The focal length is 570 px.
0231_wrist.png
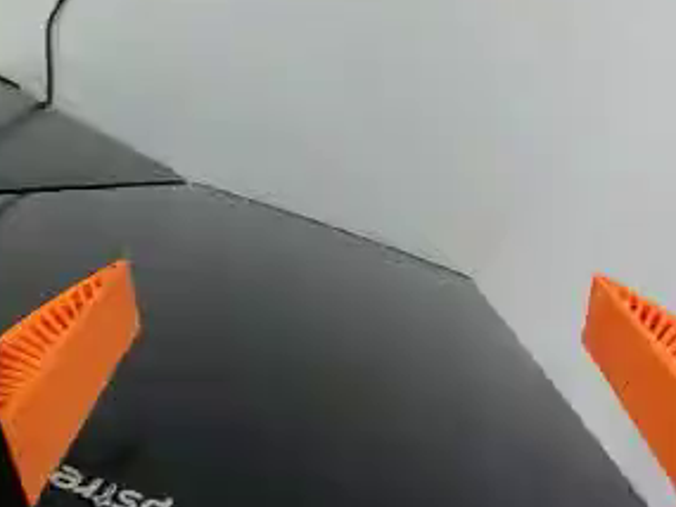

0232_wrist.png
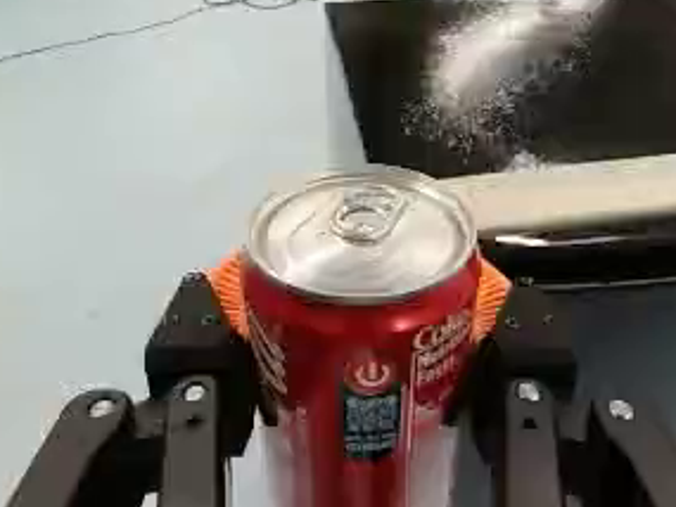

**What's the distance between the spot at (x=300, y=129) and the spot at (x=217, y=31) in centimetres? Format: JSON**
{"result_cm": 90.7}

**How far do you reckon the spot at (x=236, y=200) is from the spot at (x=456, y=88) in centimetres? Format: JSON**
{"result_cm": 119.0}

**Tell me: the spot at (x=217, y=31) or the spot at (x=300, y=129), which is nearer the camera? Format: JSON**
{"result": "spot at (x=300, y=129)"}

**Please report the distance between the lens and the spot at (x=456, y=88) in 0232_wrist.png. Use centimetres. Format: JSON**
{"result_cm": 47.3}

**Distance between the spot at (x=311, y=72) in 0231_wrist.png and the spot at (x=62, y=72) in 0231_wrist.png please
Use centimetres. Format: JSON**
{"result_cm": 42.1}

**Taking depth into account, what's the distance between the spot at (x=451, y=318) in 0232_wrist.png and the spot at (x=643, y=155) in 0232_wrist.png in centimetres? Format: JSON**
{"result_cm": 34.6}

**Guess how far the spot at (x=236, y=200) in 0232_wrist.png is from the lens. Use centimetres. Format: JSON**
{"result_cm": 159.9}

